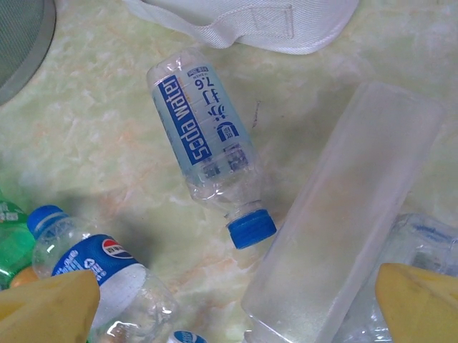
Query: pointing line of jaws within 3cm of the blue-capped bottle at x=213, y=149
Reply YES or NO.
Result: YES
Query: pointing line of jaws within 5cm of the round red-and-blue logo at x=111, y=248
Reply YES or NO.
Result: NO
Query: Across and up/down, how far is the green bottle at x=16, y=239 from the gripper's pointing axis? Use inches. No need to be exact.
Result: The sideways and vertical offset from the gripper's axis to the green bottle at x=16, y=239 is 7in to the left and 3in down.
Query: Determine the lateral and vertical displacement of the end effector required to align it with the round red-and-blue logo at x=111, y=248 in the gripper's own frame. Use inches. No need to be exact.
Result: The gripper should go 4in to the left and 3in down.
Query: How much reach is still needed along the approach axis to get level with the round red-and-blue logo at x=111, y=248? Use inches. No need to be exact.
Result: 4in ahead.
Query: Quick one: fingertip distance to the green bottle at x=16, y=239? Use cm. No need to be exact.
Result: 24cm, roughly.
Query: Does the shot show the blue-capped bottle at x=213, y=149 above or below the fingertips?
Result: In the shot, the blue-capped bottle at x=213, y=149 is above the fingertips.
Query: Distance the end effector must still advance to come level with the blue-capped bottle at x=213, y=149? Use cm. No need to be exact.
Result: 11cm ahead.
